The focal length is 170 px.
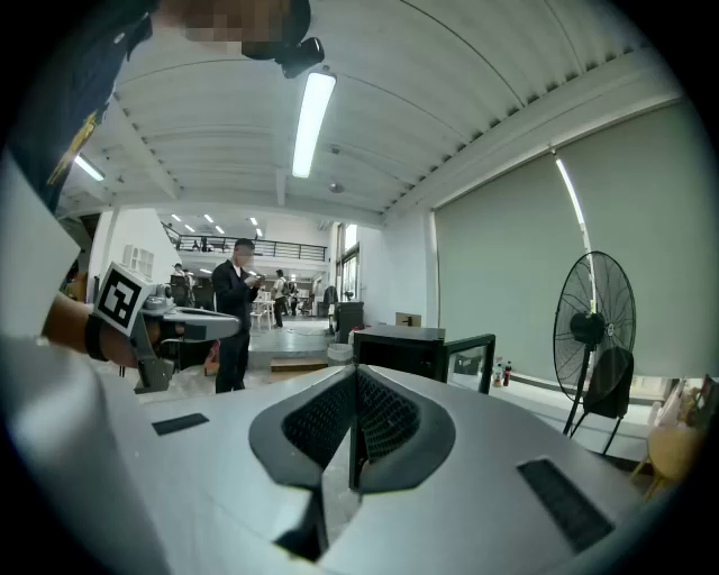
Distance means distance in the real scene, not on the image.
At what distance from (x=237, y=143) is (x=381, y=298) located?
3328mm

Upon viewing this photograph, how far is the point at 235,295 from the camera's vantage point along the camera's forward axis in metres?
1.268

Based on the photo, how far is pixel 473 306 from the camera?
1730 millimetres

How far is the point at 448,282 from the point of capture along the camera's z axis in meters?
2.090

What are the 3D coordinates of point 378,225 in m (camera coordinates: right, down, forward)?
(0.383, -1.156, 3.247)

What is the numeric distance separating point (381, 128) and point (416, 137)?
0.400 m

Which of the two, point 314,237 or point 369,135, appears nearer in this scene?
point 369,135

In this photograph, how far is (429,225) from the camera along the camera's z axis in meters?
2.326

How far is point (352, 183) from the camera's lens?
2.349 meters

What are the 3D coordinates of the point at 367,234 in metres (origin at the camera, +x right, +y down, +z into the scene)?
(0.223, -1.198, 4.021)

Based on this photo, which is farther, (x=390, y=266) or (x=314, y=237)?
(x=314, y=237)

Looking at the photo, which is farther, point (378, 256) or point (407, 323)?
point (378, 256)

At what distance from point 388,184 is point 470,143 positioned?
127.6 centimetres

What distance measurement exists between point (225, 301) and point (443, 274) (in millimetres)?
2515

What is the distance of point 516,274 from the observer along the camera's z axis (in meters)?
1.294

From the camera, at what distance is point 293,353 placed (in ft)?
8.624

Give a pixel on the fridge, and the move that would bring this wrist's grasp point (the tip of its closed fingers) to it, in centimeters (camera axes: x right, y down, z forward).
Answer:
(399, 346), offset (18.2, 22.1, 58.9)

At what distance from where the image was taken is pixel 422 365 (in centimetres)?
64.9
